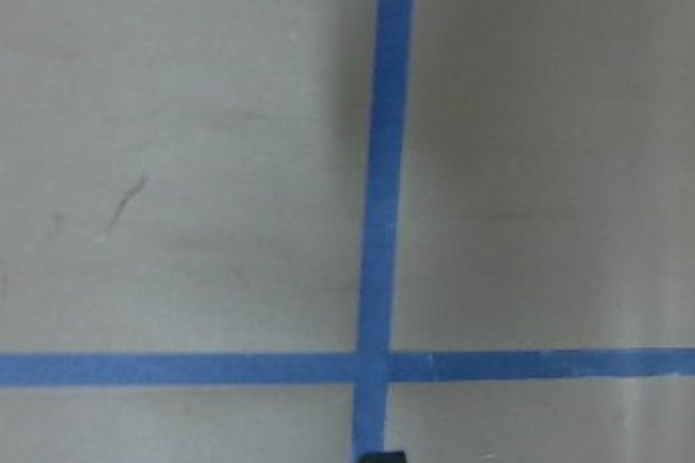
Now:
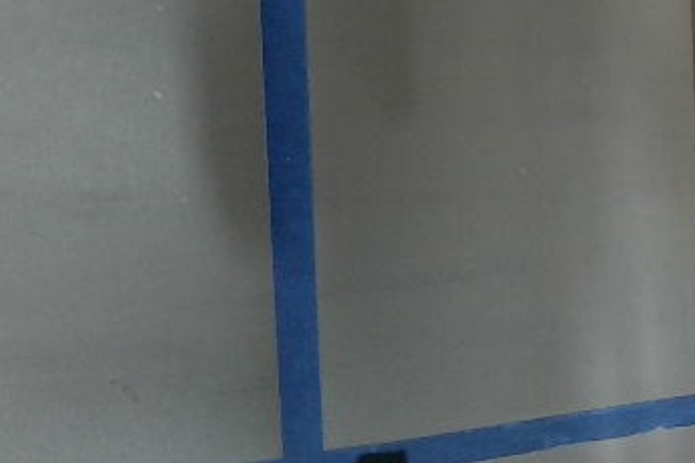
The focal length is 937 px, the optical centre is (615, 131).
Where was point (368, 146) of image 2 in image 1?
[453, 97]
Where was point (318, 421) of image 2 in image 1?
[387, 324]
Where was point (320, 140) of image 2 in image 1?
[415, 87]
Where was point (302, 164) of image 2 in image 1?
[398, 106]
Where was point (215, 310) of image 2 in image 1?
[316, 218]
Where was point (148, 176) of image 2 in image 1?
[277, 101]
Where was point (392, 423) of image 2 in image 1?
[449, 335]
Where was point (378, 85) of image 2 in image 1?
[467, 48]
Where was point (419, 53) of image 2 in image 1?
[502, 24]
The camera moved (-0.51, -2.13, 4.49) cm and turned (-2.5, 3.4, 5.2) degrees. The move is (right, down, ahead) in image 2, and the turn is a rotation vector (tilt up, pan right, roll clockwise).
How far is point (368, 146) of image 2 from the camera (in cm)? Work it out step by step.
In image 1: (453, 97)
Lens distortion: small
Corrected for the turn = (453, 97) rotated by (2.5, -3.4, -5.2) degrees = (390, 73)
Shift in y = 73 - 146 = -73 px
Pixels from centre = 73 - 131 = -58 px
Depth = (focal length * move down - pixels from centre * move ahead) / shift = (937 * (-2.13) - (-58) * 4.49) / (-73) = (-1995.81 - (-260.42)) / (-73) = -1735.39 / (-73) = 23.8 cm
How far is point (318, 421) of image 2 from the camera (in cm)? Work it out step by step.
In image 1: (387, 324)
Lens distortion: small
Corrected for the turn = (387, 324) rotated by (2.5, -3.4, -5.2) degrees = (346, 307)
Shift in y = 307 - 421 = -114 px
Pixels from centre = 307 - 131 = 176 px
Depth = (focal length * move down - pixels from centre * move ahead) / shift = (937 * (-2.13) - 176 * 4.49) / (-114) = (-1995.81 - 790.24) / (-114) = -2786.05 / (-114) = 24.4 cm
